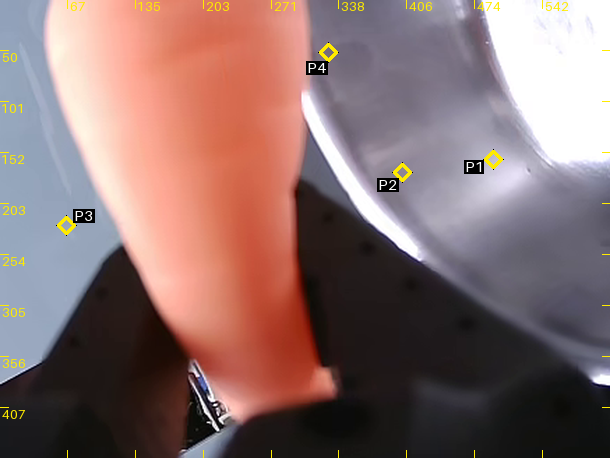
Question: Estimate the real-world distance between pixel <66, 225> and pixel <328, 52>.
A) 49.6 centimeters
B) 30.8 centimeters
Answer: B

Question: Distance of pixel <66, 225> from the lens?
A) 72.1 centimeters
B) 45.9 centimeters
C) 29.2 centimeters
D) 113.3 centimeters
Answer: B

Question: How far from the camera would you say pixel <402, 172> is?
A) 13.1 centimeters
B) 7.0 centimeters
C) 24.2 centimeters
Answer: C

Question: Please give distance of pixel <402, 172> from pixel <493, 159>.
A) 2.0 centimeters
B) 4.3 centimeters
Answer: B

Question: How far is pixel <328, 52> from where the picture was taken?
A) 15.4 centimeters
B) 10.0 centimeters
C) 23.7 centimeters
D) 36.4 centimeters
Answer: C

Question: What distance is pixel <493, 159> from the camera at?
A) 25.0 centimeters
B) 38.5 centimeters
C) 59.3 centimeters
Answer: A

